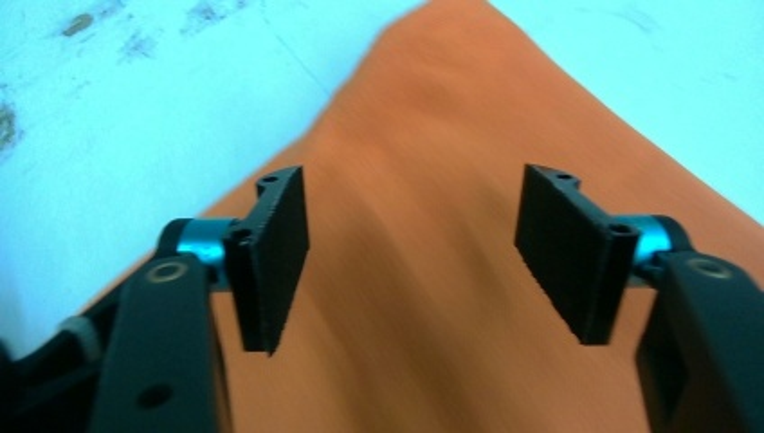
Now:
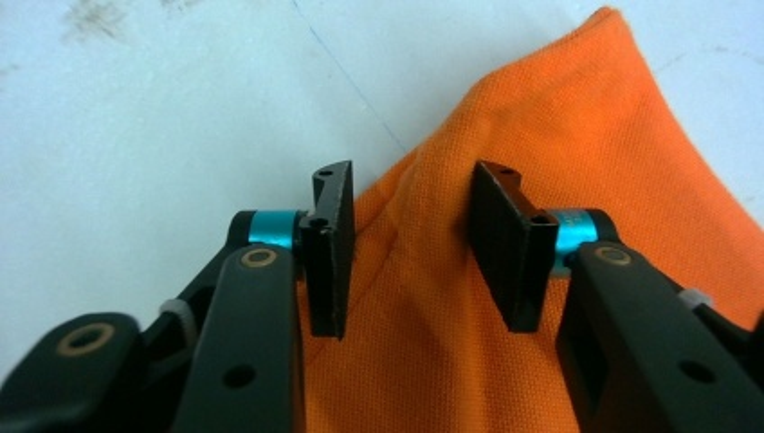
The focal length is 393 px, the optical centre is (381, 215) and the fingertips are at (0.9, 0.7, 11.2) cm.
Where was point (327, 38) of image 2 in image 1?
[287, 41]
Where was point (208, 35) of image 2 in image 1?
[208, 49]
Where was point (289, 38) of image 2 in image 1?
[261, 44]
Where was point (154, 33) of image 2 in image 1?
[174, 52]
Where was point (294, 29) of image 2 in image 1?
[265, 38]
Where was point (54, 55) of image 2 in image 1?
[111, 73]
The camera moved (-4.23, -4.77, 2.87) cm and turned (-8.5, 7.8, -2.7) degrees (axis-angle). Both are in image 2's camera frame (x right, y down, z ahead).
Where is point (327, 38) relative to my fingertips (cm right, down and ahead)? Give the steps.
Same point in image 1: (287, 41)
Lens distortion: small
Corrected for the turn = (287, 41) rotated by (8.5, -7.8, 2.7) degrees = (228, -51)
Disparity in x = 228 - 327 = -99 px
Pixels from centre = 228 - 381 = -153 px
Depth = (focal length × move right - pixels from centre × move ahead) / disparity = (393 × (-4.23) - (-153) × 2.87) / (-99) = (-1662.39 - (-439.11)) / (-99) = -1223.28 / (-99) = 12.4 cm
Right of the camera = (x - centre x) × depth / focal length = (327 - 381) × 12.4 / 393 = -1.7 cm
Down from the camera = (y - centre y) × depth / focal length = (38 - 215) × 12.4 / 393 = -5.6 cm
From the fingertips = (right, down, depth) - fingertips = (-1.7, -5.6, 12.4) - (0.9, 0.7, 11.2) = (-2.6, -6.3, 1.2) cm
Between the fingers? no
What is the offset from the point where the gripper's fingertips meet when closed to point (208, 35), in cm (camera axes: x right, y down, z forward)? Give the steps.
Same point in image 1: (208, 49)
Lens distortion: small
Corrected for the turn = (208, 49) rotated by (8.5, -7.8, 2.7) degrees = (132, -53)
Disparity in y = -53 - 35 = -88 px
Pixels from centre = -53 - 215 = -268 px
Depth = (focal length × move down - pixels from centre × move ahead) / disparity = (393 × (-4.77) - (-268) × 2.87) / (-88) = (-1874.61 - (-769.16)) / (-88) = -1105.45 / (-88) = 12.6 cm
Right of the camera = (x - centre x) × depth / focal length = (208 - 381) × 12.6 / 393 = -5.5 cm
Down from the camera = (y - centre y) × depth / focal length = (35 - 215) × 12.6 / 393 = -5.8 cm
From the fingertips = (right, down, depth) - fingertips = (-5.5, -5.8, 12.6) - (0.9, 0.7, 11.2) = (-6.4, -6.5, 1.4) cm
Between the fingers? no
